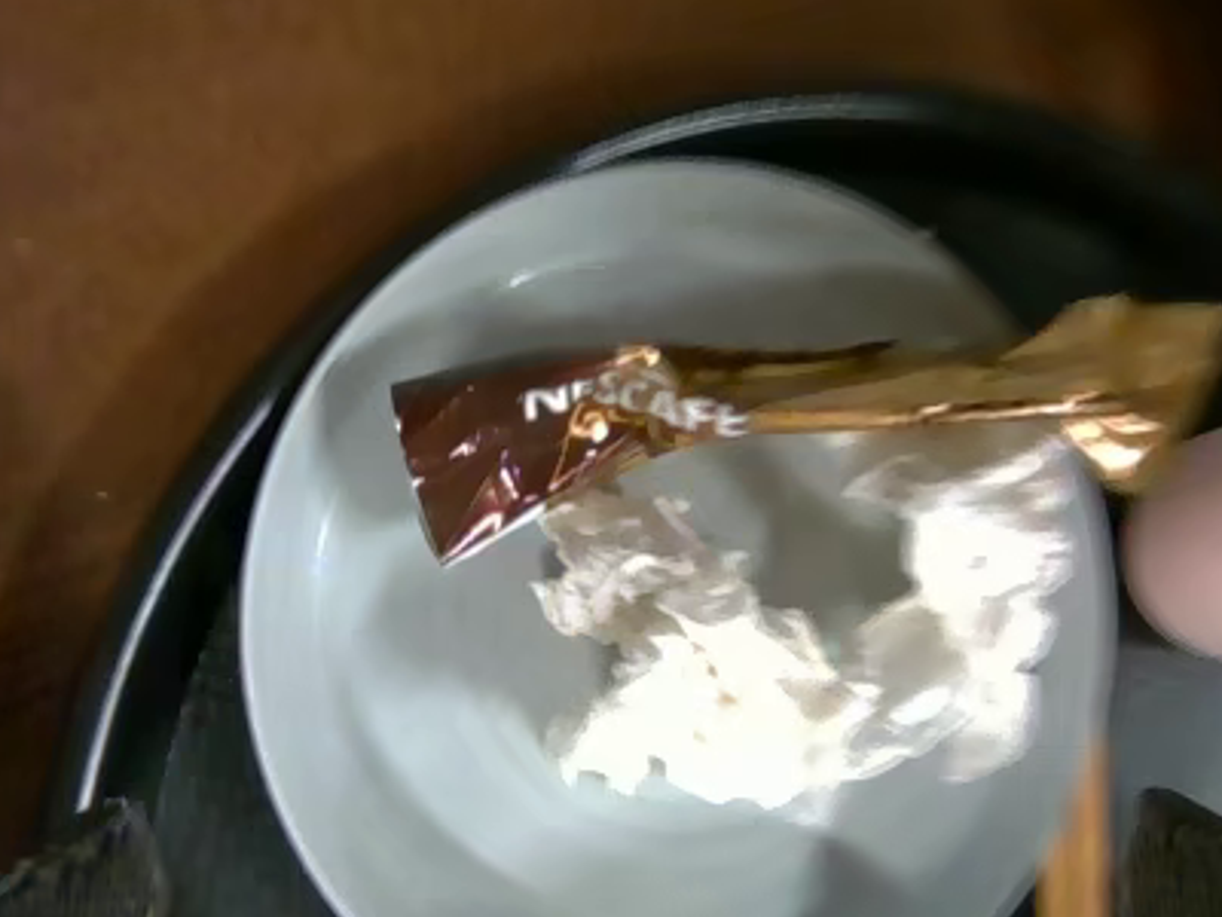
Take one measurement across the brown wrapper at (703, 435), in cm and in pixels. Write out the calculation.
Physical size ≈ 15.9 cm
Edge pixels: (408, 466), (1211, 384)
Apparent size = √((1211 − 408)² + (466 − 384)²) = 807 px
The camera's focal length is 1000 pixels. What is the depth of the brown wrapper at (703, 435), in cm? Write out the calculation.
Depth = focal length × physical size / apparent size = 1000 × 15.9 / 807 = 19.7 cm
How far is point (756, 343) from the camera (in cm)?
23.2
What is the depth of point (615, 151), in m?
0.212
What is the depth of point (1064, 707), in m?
0.238
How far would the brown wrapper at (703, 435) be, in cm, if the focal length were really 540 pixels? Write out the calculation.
Depth = focal length × physical size / apparent size = 540 × 15.9 / 807 = 10.6 cm
